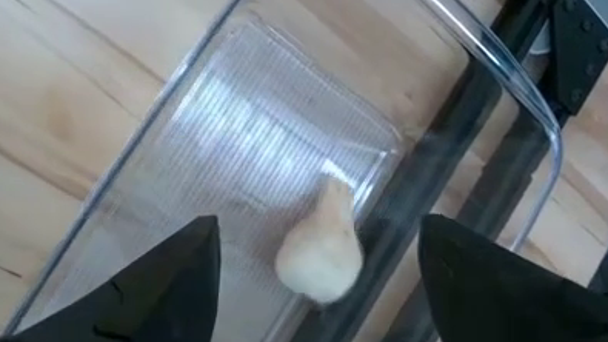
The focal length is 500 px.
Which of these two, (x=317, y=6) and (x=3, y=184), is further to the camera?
(x=317, y=6)

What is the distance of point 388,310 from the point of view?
0.319m

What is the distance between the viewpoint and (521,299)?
0.234 feet

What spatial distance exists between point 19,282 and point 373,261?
0.619 ft

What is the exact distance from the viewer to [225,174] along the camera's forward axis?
10.34 inches

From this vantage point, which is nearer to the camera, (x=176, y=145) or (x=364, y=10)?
(x=176, y=145)

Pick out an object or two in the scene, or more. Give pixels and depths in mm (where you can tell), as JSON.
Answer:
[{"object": "white garlic bulb", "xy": [324, 248], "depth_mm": 257}, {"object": "clear tub", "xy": [422, 5]}]

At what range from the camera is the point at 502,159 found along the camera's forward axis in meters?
0.333

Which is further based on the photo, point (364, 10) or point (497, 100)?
point (497, 100)

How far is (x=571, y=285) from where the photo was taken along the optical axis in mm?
75

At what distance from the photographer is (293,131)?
277mm

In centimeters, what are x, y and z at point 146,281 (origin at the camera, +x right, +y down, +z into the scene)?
(-2.3, 1.6, 7.2)

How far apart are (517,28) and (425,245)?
0.258 m

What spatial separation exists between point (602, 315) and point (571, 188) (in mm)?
347

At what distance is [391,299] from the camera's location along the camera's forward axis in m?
0.317

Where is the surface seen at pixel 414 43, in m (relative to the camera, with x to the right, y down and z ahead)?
(0.066, -0.077, 0.302)

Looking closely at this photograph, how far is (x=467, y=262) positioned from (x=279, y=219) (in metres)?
0.200

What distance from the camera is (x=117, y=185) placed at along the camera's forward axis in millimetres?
241
